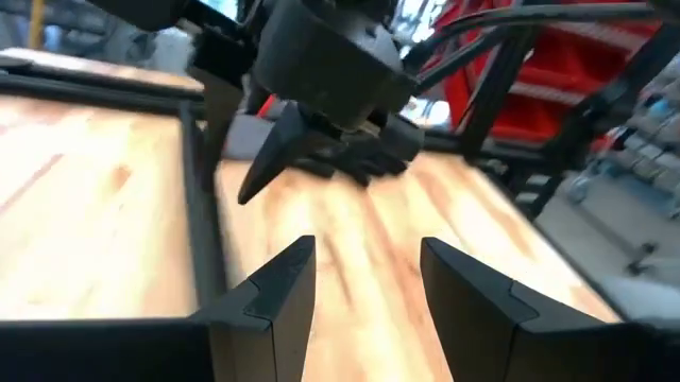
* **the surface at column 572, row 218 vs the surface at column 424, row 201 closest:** surface at column 424, row 201
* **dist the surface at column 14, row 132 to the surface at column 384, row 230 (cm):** 42
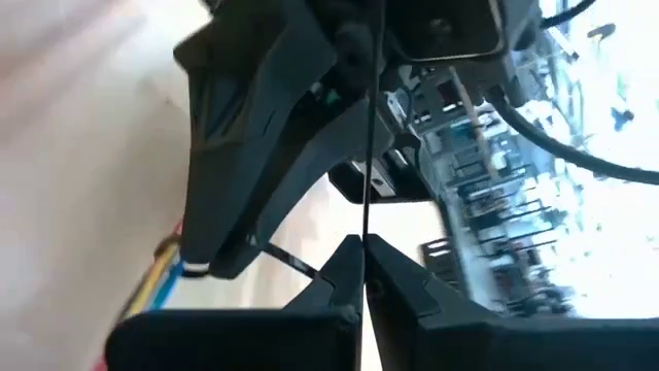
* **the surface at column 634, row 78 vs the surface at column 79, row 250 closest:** surface at column 79, row 250
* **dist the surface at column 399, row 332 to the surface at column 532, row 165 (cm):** 438
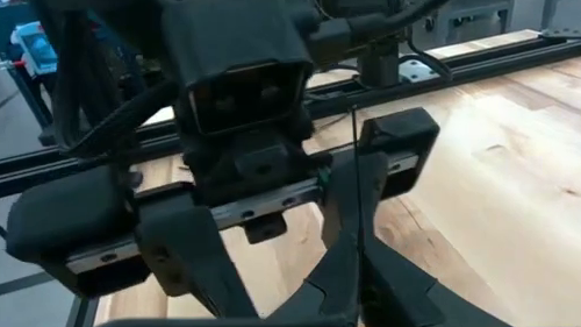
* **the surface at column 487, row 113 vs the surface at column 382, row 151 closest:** surface at column 382, row 151
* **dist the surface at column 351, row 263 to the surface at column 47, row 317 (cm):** 156
